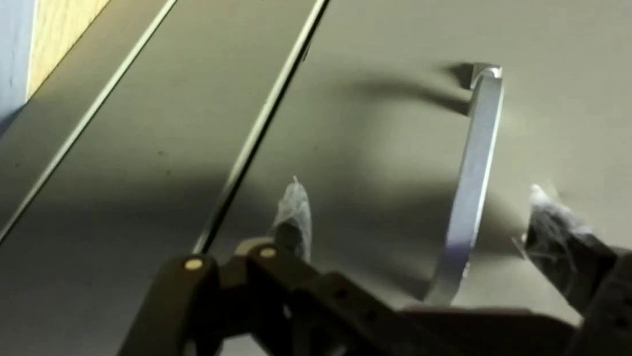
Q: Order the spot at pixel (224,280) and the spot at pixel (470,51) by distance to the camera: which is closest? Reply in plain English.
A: Closer: the spot at pixel (224,280)
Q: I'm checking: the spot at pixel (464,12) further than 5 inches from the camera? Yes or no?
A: Yes
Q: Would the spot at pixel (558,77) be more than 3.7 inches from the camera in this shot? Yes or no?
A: Yes
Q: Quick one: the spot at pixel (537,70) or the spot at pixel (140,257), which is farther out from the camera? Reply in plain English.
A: The spot at pixel (537,70) is deeper.
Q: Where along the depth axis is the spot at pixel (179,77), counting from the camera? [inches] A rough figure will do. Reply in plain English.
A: About 9 inches.
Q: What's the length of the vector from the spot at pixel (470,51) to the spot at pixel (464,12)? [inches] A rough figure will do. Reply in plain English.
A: 1 inch or so.
